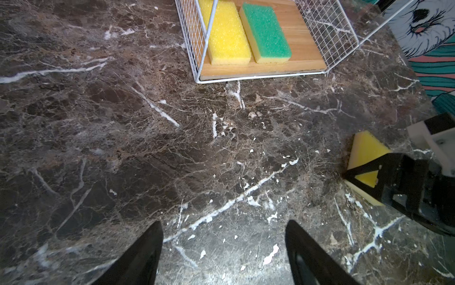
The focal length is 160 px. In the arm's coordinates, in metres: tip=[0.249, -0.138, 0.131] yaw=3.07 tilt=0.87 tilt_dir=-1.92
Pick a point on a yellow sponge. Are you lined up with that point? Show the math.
Yellow sponge: at (227, 37)
Going straight down, the gripper lands at: (192, 215)
Offset right in the image ≈ 0.040 m
Offset up in the image ≈ 0.256 m
Image right, in the arm's axes = (cos(yaw), sin(yaw)) = (cos(3.07), sin(3.07)) = (-0.997, 0.072)
Image up, in the arm's axes = (-sin(yaw), cos(yaw)) = (-0.072, -0.997)
Move = offset right * image right + offset up * image up = 0.040 * (-0.997, 0.072) + 0.256 * (-0.072, -0.997) = (-0.058, -0.252) m
Goal = tip + move = (0.249, -0.138) + (-0.058, -0.252) = (0.191, -0.390) m
Length of the move = sqrt((-0.058)^2 + (-0.252)^2) = 0.259 m
Lined up (within 0.02 m)? 0.259 >= 0.02, so no
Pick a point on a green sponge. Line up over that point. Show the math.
Green sponge: at (266, 34)
Going straight down, the gripper lands at: (192, 215)
Offset right in the image ≈ 0.116 m
Offset up in the image ≈ 0.288 m
Image right, in the arm's axes = (cos(yaw), sin(yaw)) = (cos(3.07), sin(3.07)) = (-0.997, 0.072)
Image up, in the arm's axes = (-sin(yaw), cos(yaw)) = (-0.072, -0.997)
Move = offset right * image right + offset up * image up = 0.116 * (-0.997, 0.072) + 0.288 * (-0.072, -0.997) = (-0.136, -0.279) m
Goal = tip + move = (0.249, -0.138) + (-0.136, -0.279) = (0.113, -0.417) m
Length of the move = sqrt((-0.136)^2 + (-0.279)^2) = 0.310 m
Lined up to begin with (within 0.02 m)? 0.310 >= 0.02, so no
